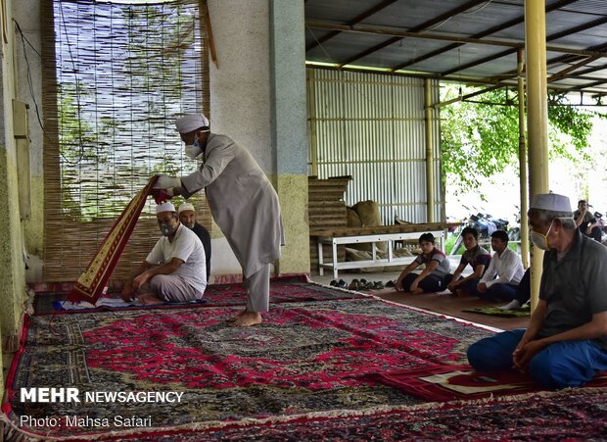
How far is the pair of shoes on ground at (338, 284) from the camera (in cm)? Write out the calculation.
Edges: (329, 282), (347, 284)
Real size ≈ 21.9 cm
Size in the image = √((347 - 329)² + (284 - 282)²) = 18 px
Focal length ≈ 730 px
Distance = focal length · real size / size in the image = 730 · 21.9 / 18 = 888.2 cm
